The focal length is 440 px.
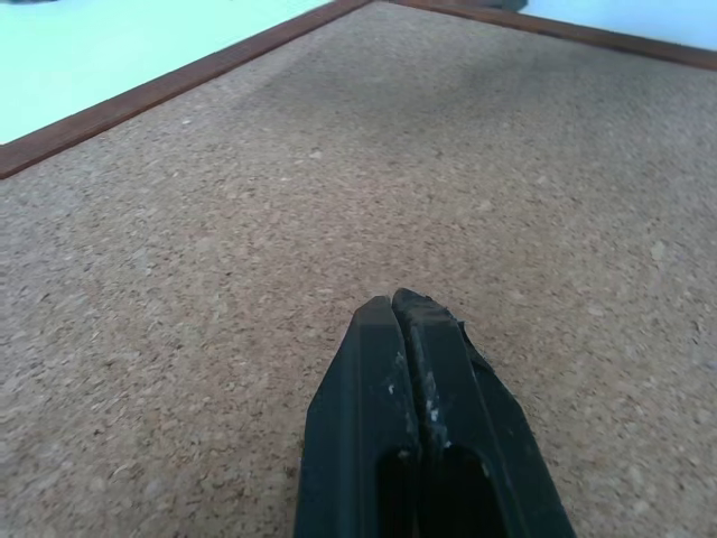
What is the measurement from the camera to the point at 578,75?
0.646 ft

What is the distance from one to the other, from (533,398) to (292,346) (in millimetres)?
55

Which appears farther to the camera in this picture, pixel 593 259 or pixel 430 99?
pixel 430 99

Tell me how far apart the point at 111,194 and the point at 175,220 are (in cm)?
2.8

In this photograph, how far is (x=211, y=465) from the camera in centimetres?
8.5

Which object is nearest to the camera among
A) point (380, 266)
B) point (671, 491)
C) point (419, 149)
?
point (671, 491)

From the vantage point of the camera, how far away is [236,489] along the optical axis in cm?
8.2

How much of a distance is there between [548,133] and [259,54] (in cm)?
14.3

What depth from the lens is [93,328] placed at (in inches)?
4.20

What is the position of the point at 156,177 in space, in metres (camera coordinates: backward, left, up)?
(-0.148, 0.068, 0.033)

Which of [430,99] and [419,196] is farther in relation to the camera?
[430,99]

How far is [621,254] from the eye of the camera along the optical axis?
0.400 feet

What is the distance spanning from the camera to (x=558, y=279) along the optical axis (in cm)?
11.6

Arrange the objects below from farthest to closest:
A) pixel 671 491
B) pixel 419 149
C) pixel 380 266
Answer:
pixel 419 149, pixel 380 266, pixel 671 491

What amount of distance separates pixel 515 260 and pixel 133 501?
4.13 inches

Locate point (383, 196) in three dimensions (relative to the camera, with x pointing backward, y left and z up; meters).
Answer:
(-0.140, -0.008, 0.025)

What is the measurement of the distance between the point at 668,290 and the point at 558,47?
161 millimetres

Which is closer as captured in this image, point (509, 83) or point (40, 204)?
point (40, 204)

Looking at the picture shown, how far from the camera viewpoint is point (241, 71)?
0.204 meters

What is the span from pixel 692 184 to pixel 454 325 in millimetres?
119

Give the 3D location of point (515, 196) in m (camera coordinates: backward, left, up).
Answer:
(-0.139, -0.050, 0.025)

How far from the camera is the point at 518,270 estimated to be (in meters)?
0.118

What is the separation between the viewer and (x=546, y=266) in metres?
0.119
